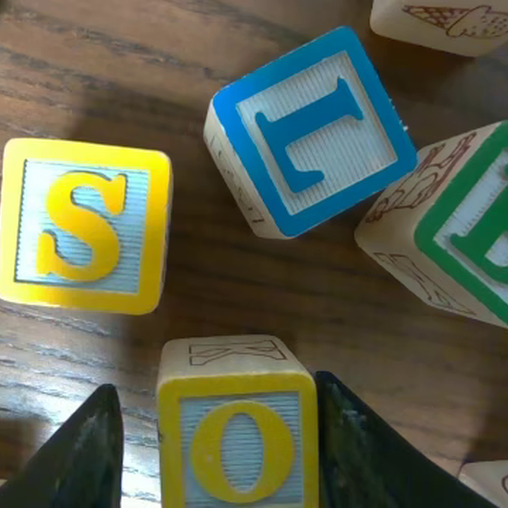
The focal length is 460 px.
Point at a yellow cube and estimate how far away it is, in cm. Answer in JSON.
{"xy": [237, 392], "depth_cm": 8.3}
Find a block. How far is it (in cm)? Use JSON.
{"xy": [306, 138], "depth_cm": 8.4}
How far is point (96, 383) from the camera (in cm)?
11.4
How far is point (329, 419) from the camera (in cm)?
8.2
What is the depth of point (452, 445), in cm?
11.9
